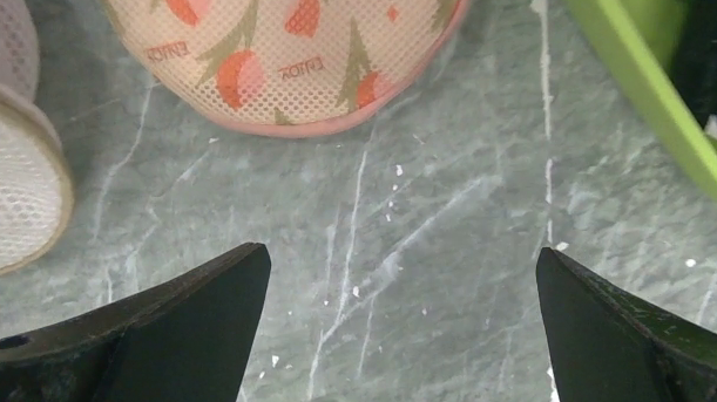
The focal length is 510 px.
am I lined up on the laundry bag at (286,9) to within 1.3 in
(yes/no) no
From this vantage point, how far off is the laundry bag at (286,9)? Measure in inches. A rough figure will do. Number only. 9
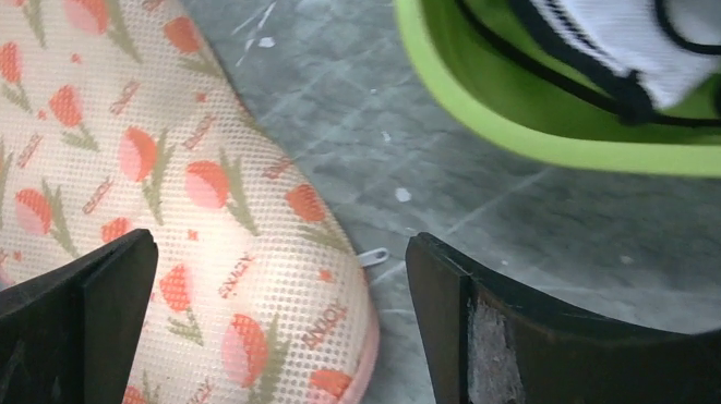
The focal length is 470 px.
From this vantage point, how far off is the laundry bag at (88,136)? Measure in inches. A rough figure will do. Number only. 10
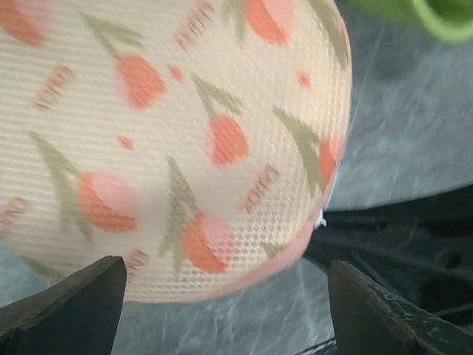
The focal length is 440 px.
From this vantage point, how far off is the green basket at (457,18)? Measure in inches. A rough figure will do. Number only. 11
